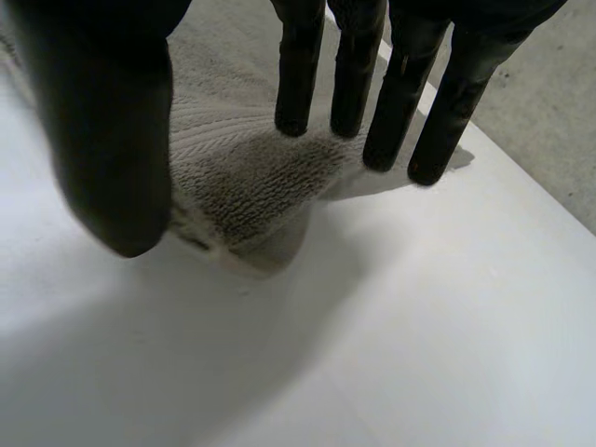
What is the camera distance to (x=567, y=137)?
20.07 inches

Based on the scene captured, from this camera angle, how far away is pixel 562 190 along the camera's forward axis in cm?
52.7

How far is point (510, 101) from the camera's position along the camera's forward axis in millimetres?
542

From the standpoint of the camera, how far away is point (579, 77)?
19.14 inches

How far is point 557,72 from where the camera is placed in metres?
0.499

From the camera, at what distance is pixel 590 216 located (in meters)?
0.513

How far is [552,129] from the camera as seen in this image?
1.699 feet

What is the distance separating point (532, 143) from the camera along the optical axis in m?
0.538

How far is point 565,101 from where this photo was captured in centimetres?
50.1

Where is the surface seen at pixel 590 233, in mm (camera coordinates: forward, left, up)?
(514, -419, -18)

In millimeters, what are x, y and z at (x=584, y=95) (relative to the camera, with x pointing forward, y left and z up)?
(488, -389, 168)
